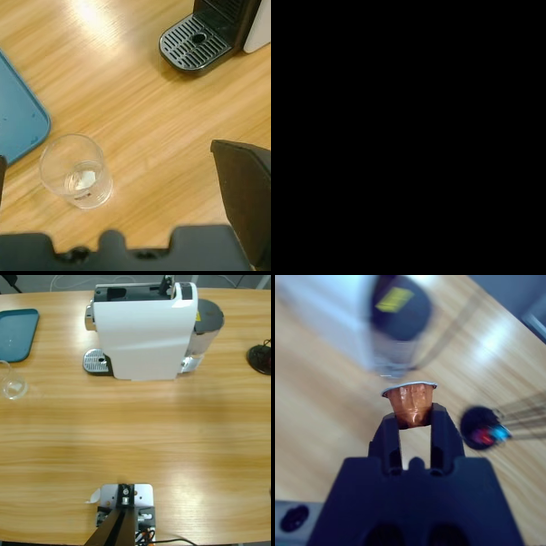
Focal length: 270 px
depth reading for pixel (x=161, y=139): 14.7 in
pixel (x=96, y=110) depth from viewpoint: 15.8 in
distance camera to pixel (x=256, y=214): 3.6 in
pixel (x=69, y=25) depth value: 18.8 in
